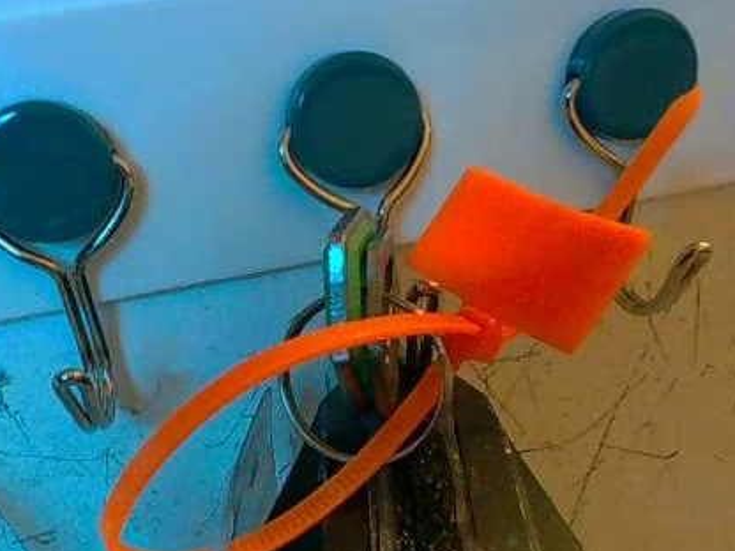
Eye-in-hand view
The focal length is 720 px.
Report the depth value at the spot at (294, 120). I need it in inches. 4.2 inches.
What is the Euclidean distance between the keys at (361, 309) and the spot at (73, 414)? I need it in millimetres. 56 millimetres.
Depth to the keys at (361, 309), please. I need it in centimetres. 8.3 centimetres.
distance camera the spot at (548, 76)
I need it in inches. 4.6 inches.
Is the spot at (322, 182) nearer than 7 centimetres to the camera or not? No.
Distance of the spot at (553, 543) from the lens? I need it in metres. 0.073 metres.
